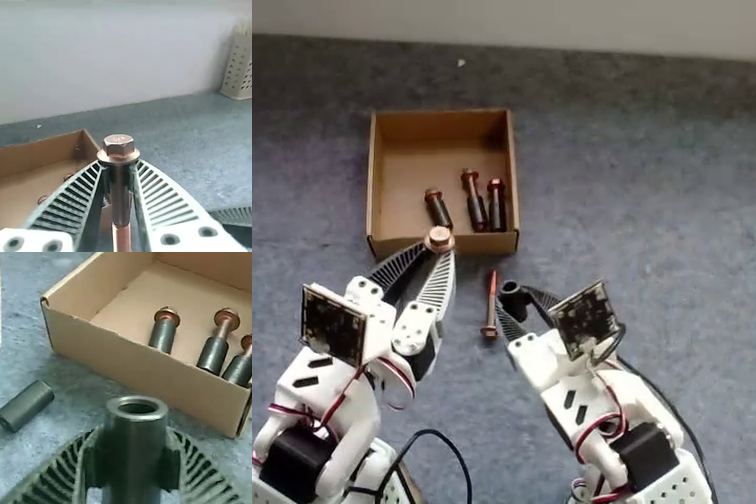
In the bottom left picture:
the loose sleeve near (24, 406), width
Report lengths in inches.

0.7 in

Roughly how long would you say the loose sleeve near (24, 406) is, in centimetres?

3.8 cm

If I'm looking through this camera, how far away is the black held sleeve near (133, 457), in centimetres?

11.3 cm

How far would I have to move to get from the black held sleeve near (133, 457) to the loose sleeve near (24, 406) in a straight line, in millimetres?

150 mm

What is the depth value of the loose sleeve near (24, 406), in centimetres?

24.3 cm

